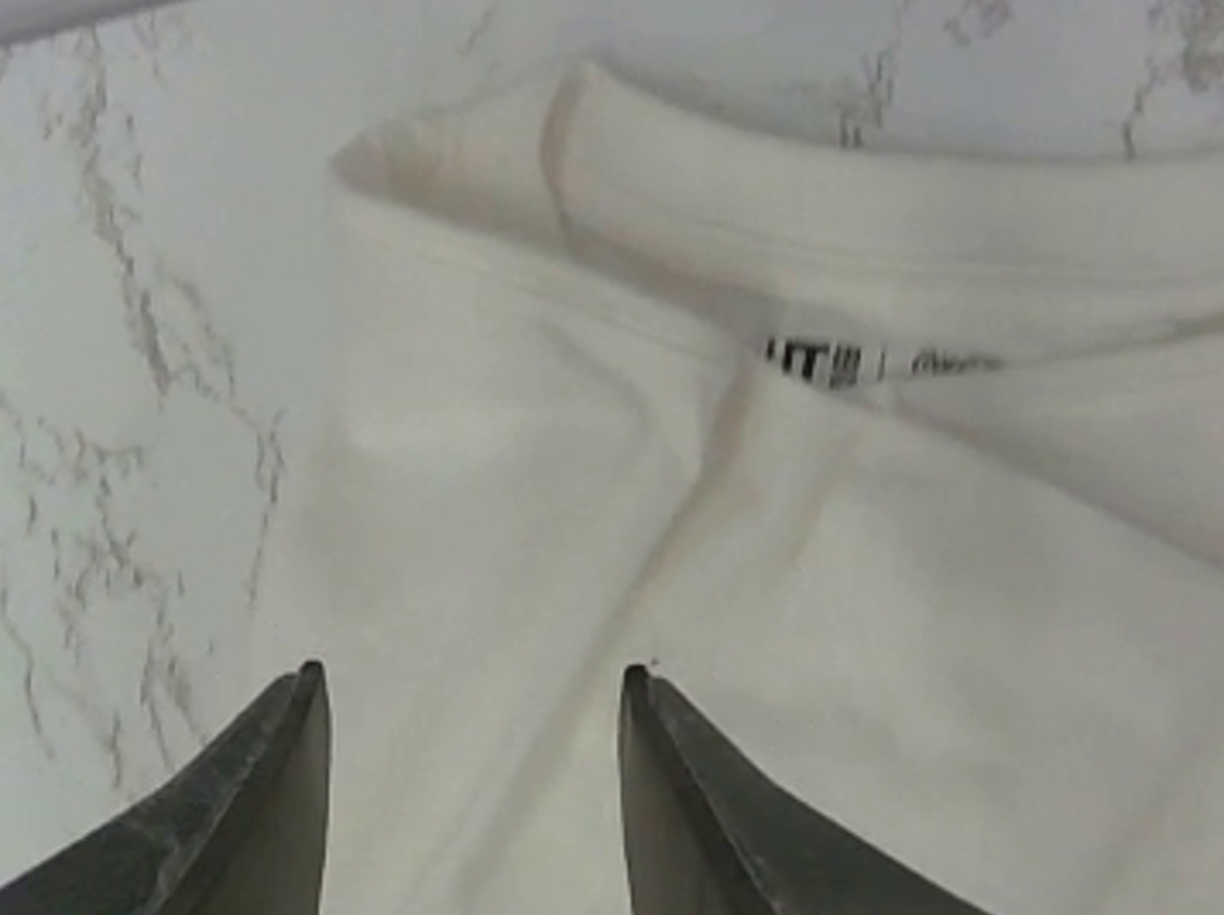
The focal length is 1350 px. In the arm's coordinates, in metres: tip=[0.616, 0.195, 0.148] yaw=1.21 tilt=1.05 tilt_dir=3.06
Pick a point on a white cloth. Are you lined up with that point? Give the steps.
White cloth: at (1146, 580)
Spot straight below the gripper: (759, 694)
Error right in the picture ≈ 0.071 m
Error up in the picture ≈ 0.019 m
Picture right, in the arm's axes = (cos(yaw), sin(yaw)) = (cos(1.21), sin(1.21)) = (0.353, 0.936)
Picture up, in the arm's axes = (-sin(yaw), cos(yaw)) = (-0.936, 0.353)
Move = error right · picture right + error up · picture up = 0.071 · (0.353, 0.936) + 0.019 · (-0.936, 0.353) = (0.007, 0.073) m
Target = tip + move = (0.616, 0.195) + (0.007, 0.073) = (0.623, 0.268) m
Length of the move = √(0.007² + 0.073²) = 0.073 m
Lined up (within 0.02 m)? 0.073 ≥ 0.02, so no
